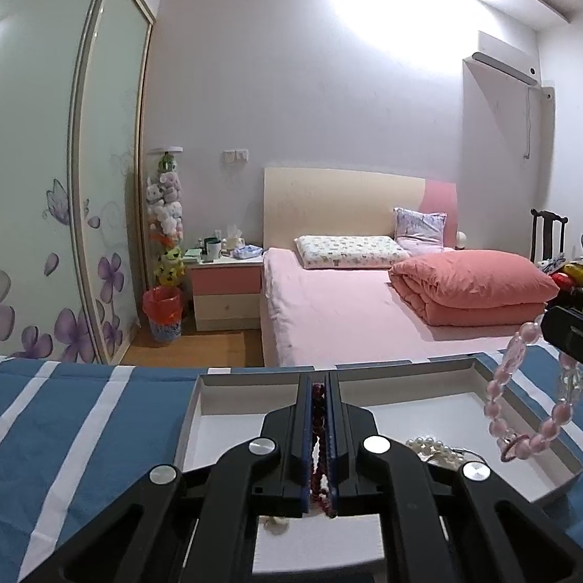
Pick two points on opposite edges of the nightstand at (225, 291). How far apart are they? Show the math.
Actual span ≈ 46.1 cm
Endpoints: (224, 256), (228, 329)
Span in the image = √((228 − 224)² + (329 − 256)²) = 73 px
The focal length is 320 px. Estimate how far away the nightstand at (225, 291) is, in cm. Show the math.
Distance from the camera = focal length × actual span / span in the image = 320 × 46.1 / 73 = 202.1 cm
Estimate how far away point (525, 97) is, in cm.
212.5
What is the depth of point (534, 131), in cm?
226.3
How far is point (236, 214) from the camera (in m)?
2.09
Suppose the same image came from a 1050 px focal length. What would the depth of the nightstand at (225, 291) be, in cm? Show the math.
Distance from the camera = focal length × actual span / span in the image = 1050 × 46.1 / 73 = 663.1 cm
